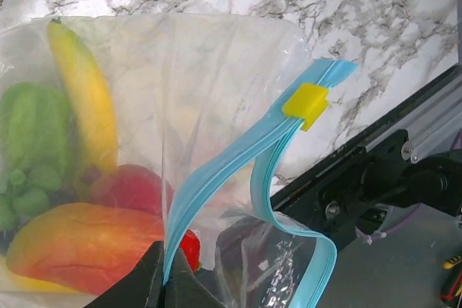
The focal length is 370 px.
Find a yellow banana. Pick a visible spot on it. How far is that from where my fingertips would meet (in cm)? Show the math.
Where the fingertips would meet: pixel (165, 256), depth ≈ 14.9 cm
Yellow banana: pixel (85, 83), depth ≈ 30.5 cm
Forward = object depth − fingertip depth = 30.5 − 14.9 = 15.6 cm
Right of the fingertips ≈ -7.3 cm
Down from the fingertips ≈ -12.2 cm
Distance = √(forward² + right² + down²) = √(15.6² + (-7.3)² + (-12.2)²) = 21.1 cm
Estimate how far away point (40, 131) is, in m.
0.298
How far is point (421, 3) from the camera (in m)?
0.524
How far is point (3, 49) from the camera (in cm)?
28.2
